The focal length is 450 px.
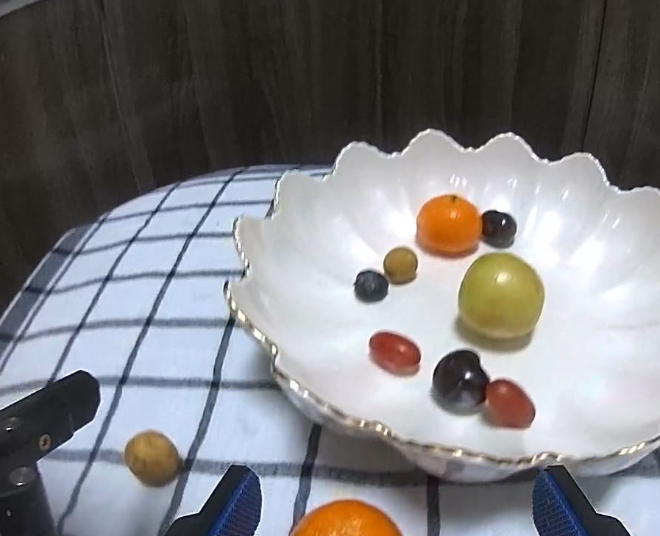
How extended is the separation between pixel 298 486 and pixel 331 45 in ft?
2.182

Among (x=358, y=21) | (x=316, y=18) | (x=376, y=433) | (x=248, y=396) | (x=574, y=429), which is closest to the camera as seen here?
(x=376, y=433)

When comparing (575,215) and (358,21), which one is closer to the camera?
(575,215)

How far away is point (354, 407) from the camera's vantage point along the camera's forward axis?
0.203 meters

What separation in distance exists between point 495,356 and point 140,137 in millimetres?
522

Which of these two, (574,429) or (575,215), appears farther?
(575,215)

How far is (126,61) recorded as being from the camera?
1.611ft

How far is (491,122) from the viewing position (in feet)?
2.026

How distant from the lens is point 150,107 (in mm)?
542

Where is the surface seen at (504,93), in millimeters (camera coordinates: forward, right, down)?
(576, 234, -257)

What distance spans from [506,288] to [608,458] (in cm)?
11.6

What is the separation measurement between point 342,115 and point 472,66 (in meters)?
0.241

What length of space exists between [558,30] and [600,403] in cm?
48.8

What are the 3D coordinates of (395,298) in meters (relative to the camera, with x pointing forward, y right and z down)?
(0.280, 0.041, 0.019)

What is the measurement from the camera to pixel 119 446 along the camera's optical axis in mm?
213

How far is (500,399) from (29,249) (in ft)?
1.899

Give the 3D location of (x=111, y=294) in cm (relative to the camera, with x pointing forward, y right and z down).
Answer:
(32.3, -17.0, 1.4)

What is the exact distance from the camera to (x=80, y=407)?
0.435 feet

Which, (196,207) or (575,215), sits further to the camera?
(196,207)

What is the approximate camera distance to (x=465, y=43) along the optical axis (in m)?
0.588

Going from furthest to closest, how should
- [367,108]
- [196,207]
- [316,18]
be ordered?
[367,108], [316,18], [196,207]

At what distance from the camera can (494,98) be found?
1.952 ft

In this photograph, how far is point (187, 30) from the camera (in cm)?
52.2
